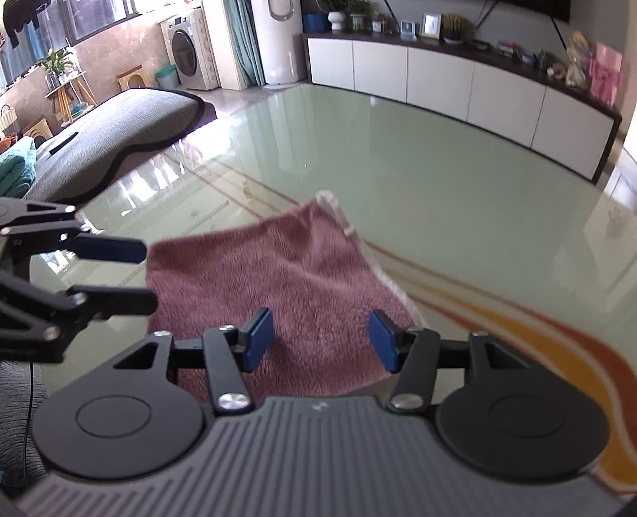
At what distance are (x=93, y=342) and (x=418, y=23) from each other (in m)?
2.016

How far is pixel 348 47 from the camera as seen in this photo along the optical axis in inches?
58.82

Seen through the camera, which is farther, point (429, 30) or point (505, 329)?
point (429, 30)

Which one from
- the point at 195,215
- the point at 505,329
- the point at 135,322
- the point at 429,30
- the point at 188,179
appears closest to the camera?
the point at 505,329

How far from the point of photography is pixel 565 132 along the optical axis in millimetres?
960

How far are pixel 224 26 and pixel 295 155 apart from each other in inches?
84.30

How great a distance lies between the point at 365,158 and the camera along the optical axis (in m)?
0.352

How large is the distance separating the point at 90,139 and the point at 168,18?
235.1 cm

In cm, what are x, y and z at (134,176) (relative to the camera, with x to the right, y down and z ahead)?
(-29.7, -11.3, 40.1)

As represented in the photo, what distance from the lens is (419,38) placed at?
1.317 m

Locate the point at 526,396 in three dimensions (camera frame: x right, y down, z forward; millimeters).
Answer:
(46, 33, 48)

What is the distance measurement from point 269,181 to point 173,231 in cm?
12.4

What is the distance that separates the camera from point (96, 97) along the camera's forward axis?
2105mm

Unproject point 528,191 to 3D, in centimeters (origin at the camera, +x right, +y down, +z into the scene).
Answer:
(25.0, -6.7, 29.3)

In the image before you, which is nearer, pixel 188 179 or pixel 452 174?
pixel 452 174

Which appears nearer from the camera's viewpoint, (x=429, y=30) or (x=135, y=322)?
(x=135, y=322)

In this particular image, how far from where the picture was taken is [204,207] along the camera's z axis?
1.045 feet

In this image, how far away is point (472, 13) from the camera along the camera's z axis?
109.9 cm

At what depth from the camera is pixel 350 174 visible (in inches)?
13.10

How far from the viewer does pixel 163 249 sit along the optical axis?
22.7 cm

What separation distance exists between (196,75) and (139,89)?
1.338 metres

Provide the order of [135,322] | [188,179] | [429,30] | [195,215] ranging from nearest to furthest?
1. [135,322]
2. [195,215]
3. [188,179]
4. [429,30]

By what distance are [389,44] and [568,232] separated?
152.8cm
